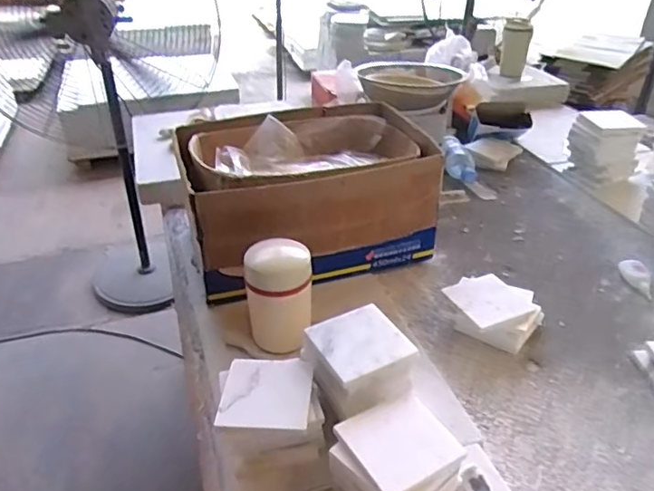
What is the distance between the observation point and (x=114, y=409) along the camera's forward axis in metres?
1.842

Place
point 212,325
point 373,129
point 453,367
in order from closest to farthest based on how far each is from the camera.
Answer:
point 453,367, point 212,325, point 373,129

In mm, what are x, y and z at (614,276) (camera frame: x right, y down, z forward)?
(511, 56, 995)

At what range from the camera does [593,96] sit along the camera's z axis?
1.950 metres

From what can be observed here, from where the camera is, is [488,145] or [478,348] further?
[488,145]

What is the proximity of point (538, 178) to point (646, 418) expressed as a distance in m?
0.710

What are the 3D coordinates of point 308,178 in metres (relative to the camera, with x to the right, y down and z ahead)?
(-0.029, -0.103, 0.866)

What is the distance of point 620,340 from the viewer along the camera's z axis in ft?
2.789

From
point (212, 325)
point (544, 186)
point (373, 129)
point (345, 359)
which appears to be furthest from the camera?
point (544, 186)

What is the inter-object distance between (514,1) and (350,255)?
179.4 centimetres

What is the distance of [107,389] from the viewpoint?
6.283ft

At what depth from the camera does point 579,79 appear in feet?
6.292

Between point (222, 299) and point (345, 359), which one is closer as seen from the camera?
point (345, 359)

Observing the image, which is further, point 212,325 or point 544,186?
point 544,186

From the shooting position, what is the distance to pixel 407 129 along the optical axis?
1.043m

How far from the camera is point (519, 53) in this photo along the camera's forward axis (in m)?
1.752

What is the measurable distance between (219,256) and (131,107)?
4.130ft

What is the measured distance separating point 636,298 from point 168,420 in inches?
53.90

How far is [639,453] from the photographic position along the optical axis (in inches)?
26.83

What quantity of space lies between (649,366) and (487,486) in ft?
1.095

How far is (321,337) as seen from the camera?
2.214 ft

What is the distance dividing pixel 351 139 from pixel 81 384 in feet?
4.617

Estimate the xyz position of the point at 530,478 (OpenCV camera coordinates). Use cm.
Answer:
(24.1, 27.6, 66.0)
